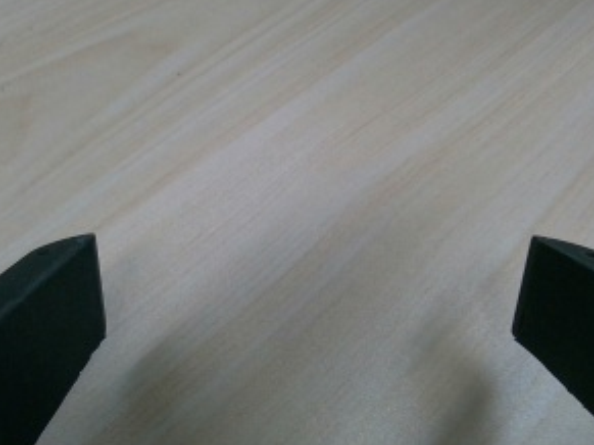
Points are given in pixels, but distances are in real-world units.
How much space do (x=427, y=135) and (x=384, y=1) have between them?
0.071 metres

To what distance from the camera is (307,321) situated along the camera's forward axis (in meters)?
0.115

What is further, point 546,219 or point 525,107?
point 525,107

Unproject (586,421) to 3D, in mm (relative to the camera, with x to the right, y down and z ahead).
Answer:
(67, 46, 106)

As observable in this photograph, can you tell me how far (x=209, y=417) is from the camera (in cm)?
10.3

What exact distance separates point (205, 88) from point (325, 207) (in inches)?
2.50

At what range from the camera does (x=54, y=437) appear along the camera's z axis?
3.89 inches

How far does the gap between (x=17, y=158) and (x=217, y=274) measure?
79 mm

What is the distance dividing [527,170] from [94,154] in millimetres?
137

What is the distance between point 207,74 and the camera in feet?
0.521

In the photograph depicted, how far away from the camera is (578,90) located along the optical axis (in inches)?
6.31

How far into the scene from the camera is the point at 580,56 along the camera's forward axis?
0.170 meters

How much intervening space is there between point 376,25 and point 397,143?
0.195 feet

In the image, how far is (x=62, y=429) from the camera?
0.327 feet

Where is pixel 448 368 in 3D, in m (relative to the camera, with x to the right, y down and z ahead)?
(0.037, 0.036, 0.111)

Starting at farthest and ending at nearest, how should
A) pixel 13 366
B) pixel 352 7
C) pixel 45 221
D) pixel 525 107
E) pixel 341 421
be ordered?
pixel 352 7 > pixel 525 107 > pixel 45 221 > pixel 341 421 > pixel 13 366

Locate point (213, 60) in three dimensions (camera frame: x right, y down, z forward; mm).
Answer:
(-31, -60, 162)

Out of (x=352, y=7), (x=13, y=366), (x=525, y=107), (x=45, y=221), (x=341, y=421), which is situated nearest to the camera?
(x=13, y=366)

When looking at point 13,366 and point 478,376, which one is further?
point 478,376

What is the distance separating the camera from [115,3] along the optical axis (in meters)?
0.176

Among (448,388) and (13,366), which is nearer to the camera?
(13,366)

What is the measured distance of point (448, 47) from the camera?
6.68 inches

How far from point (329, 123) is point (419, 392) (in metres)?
0.087
